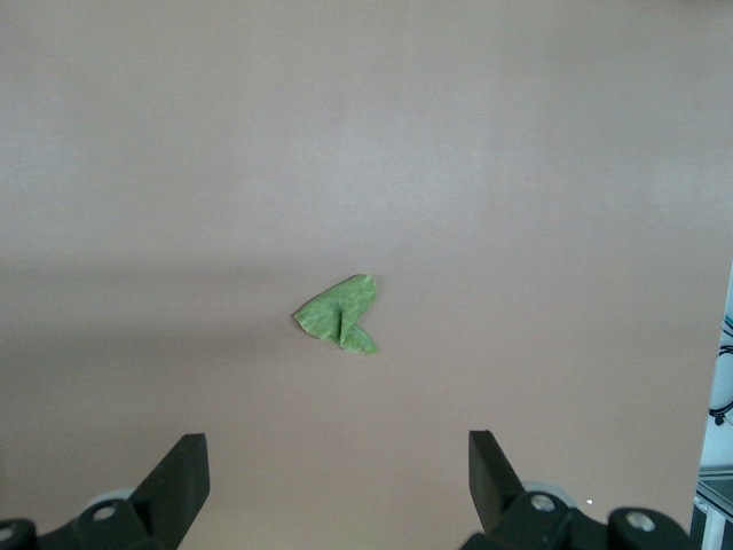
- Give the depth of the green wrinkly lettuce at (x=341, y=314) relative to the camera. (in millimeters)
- about 602 mm
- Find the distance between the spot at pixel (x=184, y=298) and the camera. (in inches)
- about 23 in
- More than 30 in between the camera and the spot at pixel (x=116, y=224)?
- no
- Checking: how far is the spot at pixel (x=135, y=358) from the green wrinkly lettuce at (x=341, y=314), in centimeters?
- about 28 cm
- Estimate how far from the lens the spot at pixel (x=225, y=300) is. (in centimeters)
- about 59 cm
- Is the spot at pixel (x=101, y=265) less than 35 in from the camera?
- yes
